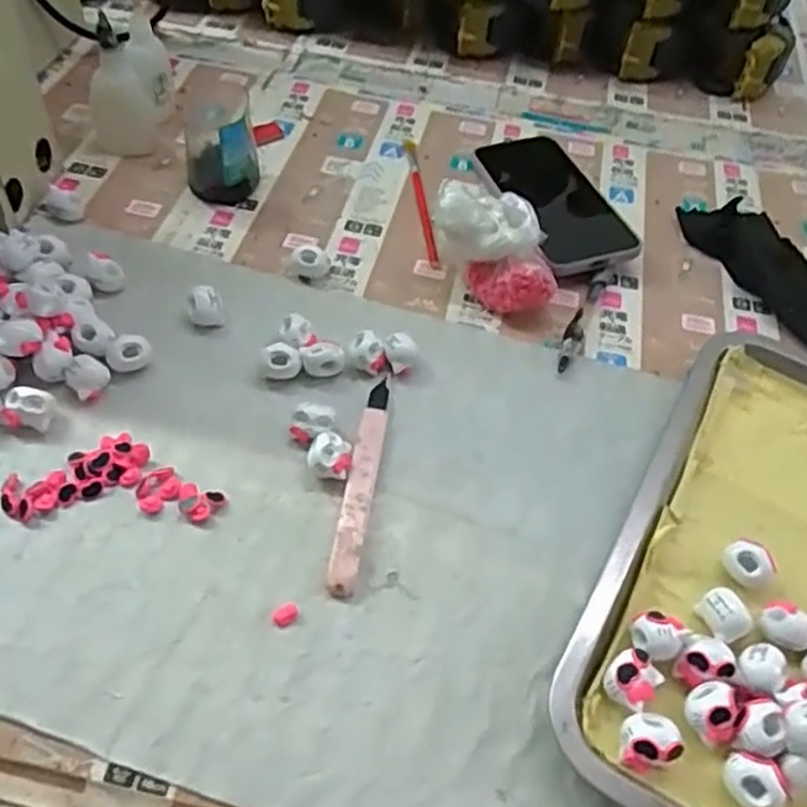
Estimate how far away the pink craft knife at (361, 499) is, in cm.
41.4
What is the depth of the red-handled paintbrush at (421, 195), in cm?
58.2
